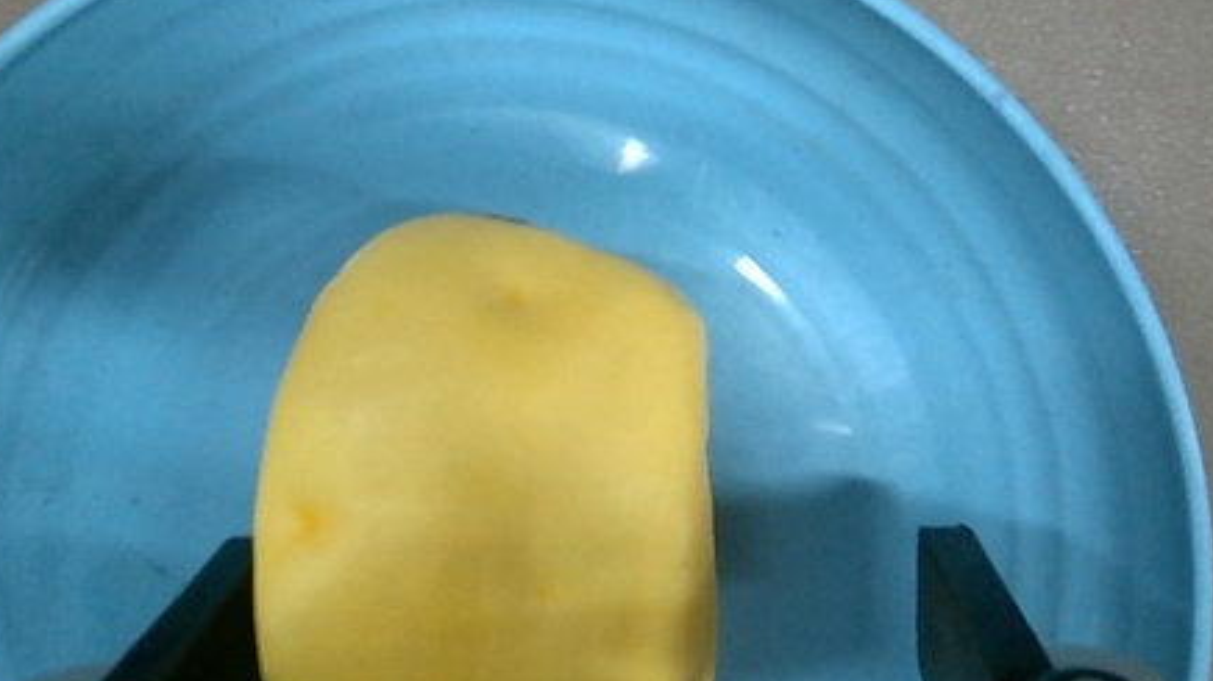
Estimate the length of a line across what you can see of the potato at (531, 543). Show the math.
Physical size ~ 5.1 cm
Edges: (254, 543), (713, 543)
Apparent size = 713 - 254 = 459 px
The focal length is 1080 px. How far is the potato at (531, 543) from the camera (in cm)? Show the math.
Depth = focal length * physical size / apparent size = 1080 * 5.1 / 459 = 12.0 cm
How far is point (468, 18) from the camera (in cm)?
15.3
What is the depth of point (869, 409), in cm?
16.0
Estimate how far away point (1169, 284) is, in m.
0.16
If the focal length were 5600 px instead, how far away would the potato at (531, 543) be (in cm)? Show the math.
Depth = focal length * physical size / apparent size = 5600 * 5.1 / 459 = 62.2 cm
